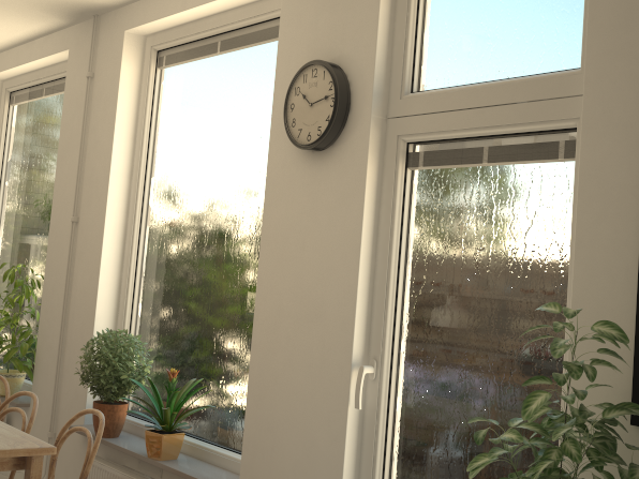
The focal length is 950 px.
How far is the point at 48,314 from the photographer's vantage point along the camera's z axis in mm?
5847

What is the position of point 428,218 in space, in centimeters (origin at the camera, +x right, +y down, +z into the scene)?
(40, -8, 350)

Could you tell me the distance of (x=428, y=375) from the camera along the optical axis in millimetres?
3432

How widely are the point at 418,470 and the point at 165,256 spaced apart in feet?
7.23

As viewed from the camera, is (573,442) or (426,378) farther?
(426,378)

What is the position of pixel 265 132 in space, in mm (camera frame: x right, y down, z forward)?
(-257, -509, 4499)

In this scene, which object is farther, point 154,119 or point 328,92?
point 154,119

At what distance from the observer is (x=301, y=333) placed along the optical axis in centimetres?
384

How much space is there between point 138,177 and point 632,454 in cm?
349

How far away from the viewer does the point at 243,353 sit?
447 cm

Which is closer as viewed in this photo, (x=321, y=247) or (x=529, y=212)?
(x=529, y=212)

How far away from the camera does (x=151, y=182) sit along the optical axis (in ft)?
17.5

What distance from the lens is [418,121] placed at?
3.53 metres

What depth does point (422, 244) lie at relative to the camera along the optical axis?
11.5 ft

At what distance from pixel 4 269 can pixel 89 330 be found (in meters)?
1.92

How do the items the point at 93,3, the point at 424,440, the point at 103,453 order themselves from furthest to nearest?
1. the point at 93,3
2. the point at 103,453
3. the point at 424,440

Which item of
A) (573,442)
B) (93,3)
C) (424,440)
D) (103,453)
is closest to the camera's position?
(573,442)

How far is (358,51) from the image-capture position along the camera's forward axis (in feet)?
12.2

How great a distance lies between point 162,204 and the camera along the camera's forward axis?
5223 mm

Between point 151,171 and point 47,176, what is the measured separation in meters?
1.49

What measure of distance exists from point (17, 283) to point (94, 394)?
1.42 m

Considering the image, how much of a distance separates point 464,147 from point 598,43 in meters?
0.70

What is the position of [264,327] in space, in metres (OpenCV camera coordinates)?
(-0.23, 0.37, 4.05)
